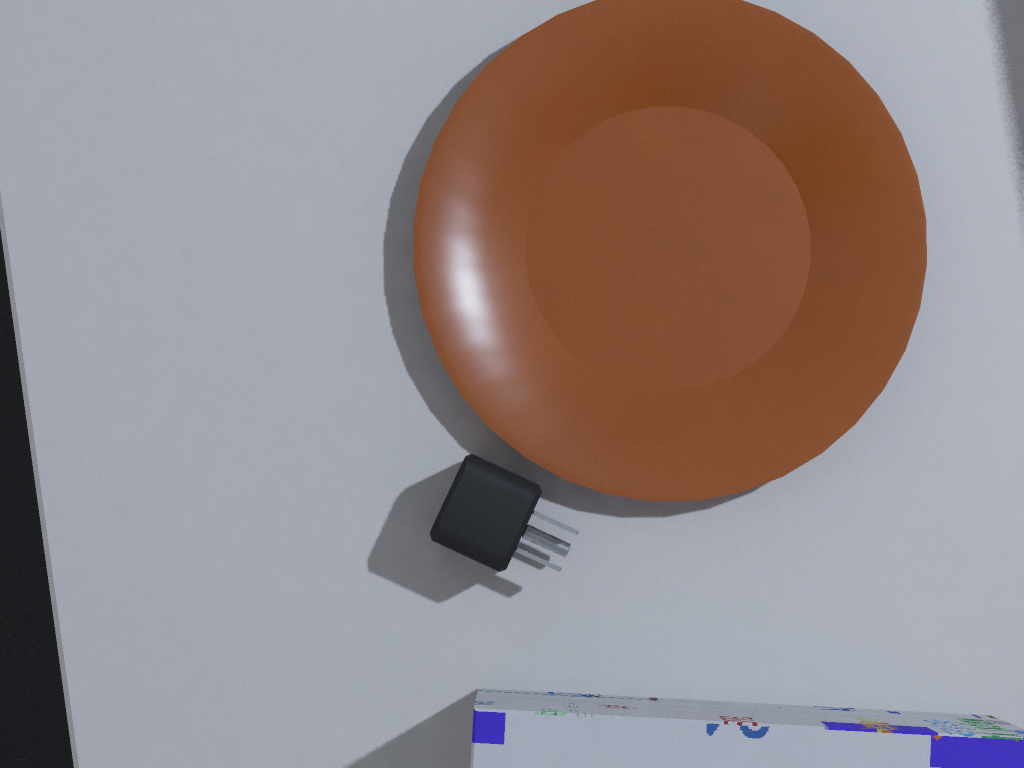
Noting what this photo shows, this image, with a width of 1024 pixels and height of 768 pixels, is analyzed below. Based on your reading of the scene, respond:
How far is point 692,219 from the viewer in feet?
2.980

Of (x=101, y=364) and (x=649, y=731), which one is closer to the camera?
(x=649, y=731)

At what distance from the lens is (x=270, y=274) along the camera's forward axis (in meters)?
0.912

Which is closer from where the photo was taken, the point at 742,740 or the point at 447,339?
the point at 742,740

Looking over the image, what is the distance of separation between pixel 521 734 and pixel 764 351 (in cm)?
16.7

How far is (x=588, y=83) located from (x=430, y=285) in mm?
83

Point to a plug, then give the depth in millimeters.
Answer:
[493,516], 872 millimeters

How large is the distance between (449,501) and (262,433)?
0.244 feet

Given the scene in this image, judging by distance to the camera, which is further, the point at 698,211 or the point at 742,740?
the point at 698,211

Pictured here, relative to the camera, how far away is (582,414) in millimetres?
899

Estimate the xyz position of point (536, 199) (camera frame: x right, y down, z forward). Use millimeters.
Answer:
(8, -59, 909)

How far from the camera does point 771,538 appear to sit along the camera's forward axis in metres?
0.908

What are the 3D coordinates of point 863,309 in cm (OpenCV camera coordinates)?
(11.2, -2.4, 89.9)

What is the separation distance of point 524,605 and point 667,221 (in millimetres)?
132

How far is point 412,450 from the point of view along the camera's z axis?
90.9cm

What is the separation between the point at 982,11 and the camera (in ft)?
3.003

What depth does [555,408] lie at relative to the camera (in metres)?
0.898

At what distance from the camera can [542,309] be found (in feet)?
2.976
